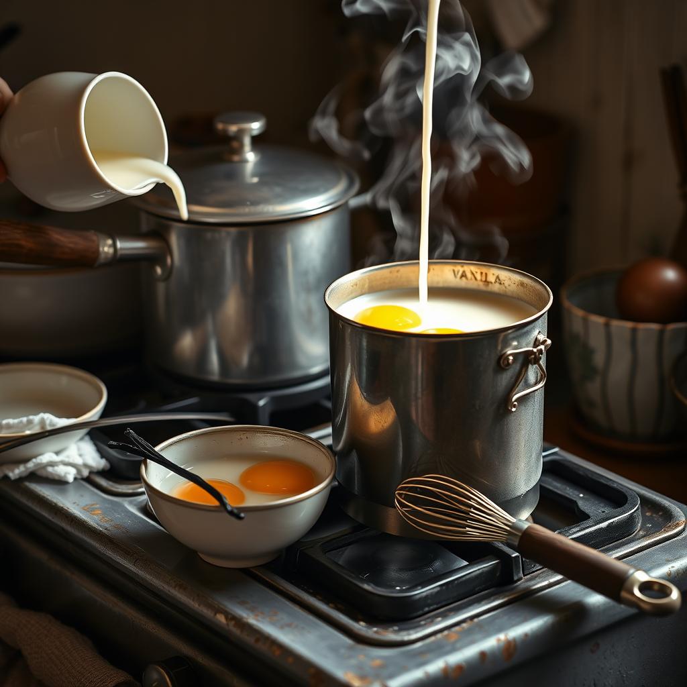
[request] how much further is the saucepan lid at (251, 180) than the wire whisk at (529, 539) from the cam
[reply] Looks like 245 millimetres.
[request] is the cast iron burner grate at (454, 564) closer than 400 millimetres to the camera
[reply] no
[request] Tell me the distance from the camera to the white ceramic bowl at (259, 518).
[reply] Maybe 952 millimetres.
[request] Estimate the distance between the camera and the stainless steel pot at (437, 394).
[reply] That's 963 millimetres.
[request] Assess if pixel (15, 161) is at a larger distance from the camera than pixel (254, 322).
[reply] no
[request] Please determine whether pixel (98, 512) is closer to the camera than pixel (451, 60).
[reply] yes
